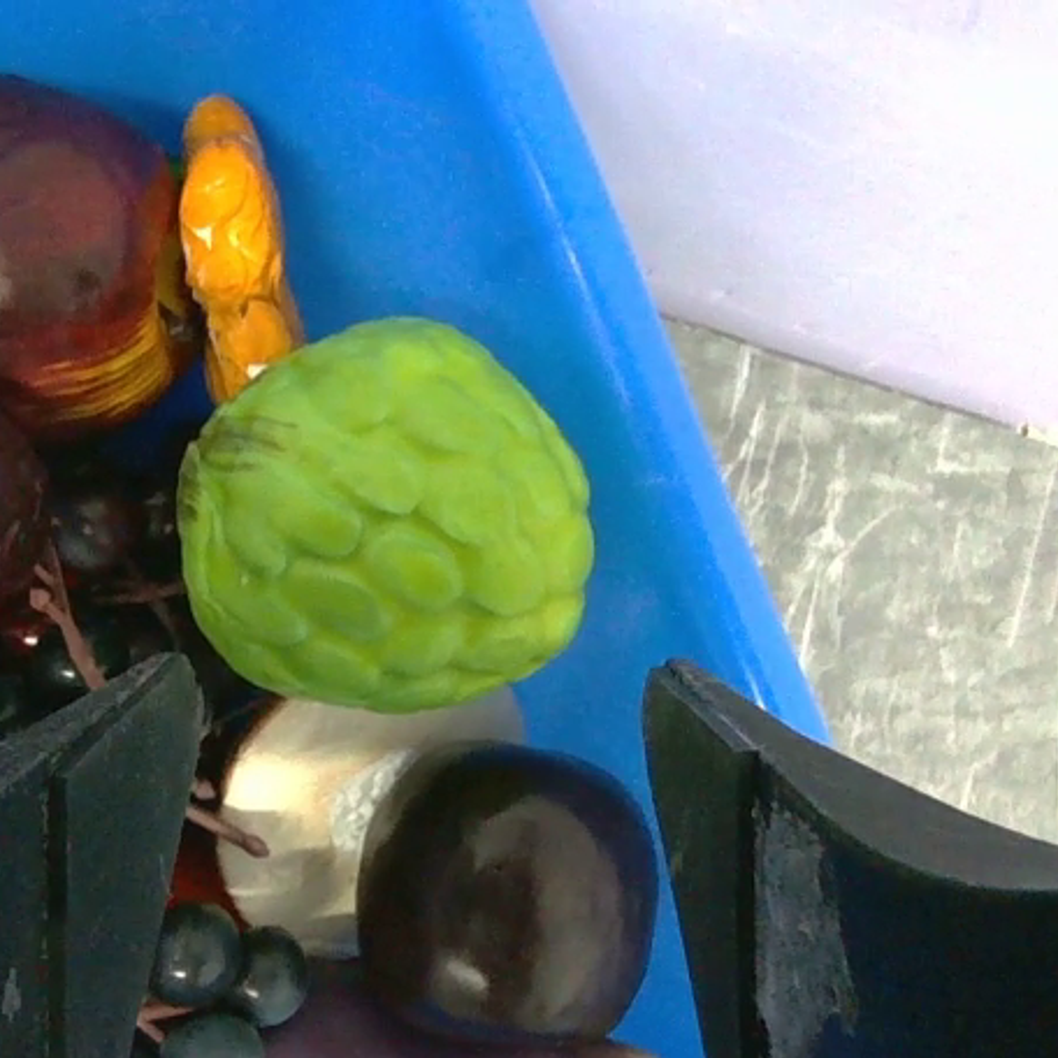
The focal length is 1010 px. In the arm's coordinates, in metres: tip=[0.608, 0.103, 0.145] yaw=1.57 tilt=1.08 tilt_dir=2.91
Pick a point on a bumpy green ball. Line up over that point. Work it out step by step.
Bumpy green ball: pixel (386, 539)
Spot straight below the gripper: (381, 681)
Error right in the image ~ -0.004 m
Error up in the image ~ 0.021 m
Image right, in the arm's axes = (cos(yaw), sin(yaw)) = (cos(1.57), sin(1.57)) = (0.001, 1.000)
Image up, in the arm's axes = (-sin(yaw), cos(yaw)) = (-1.000, 0.001)
Move = error right * image right + error up * image up = -0.004 * (0.001, 1.000) + 0.021 * (-1.000, 0.001) = (-0.021, -0.004) m
New position = tip + move = (0.608, 0.103) + (-0.021, -0.004) = (0.587, 0.099) m
Length of the move = sqrt((-0.021)**2 + (-0.004)**2) = 0.021 m
Lined up already (within 0.02 m)? 0.021 >= 0.02, so no
